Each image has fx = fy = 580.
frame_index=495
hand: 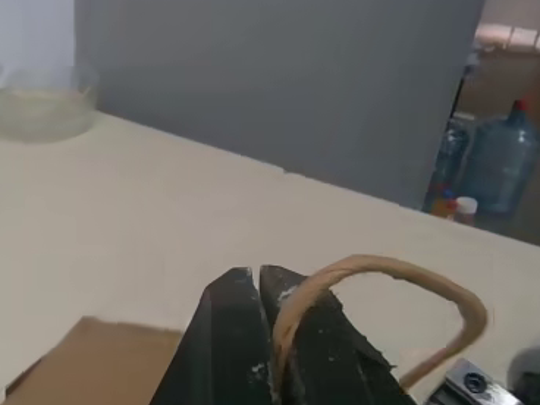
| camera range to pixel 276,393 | 6.2cm |
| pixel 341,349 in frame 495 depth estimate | 6.9cm |
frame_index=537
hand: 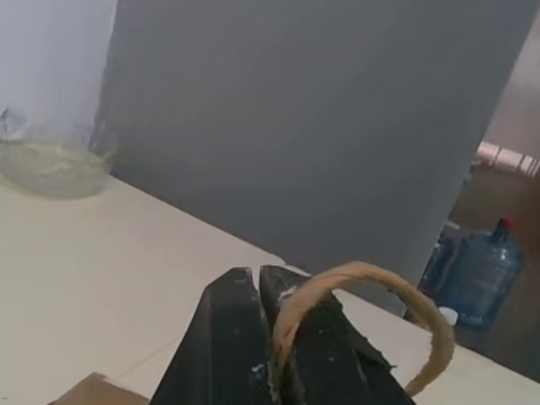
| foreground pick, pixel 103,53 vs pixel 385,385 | Pixel 385,385 |
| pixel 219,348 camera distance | 6.7cm |
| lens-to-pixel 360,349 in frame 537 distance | 7.1cm |
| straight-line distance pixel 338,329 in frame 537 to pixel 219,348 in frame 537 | 1.5cm |
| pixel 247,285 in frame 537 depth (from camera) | 8.2cm |
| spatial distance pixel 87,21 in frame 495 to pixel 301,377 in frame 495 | 92.3cm |
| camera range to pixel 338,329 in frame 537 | 7.3cm |
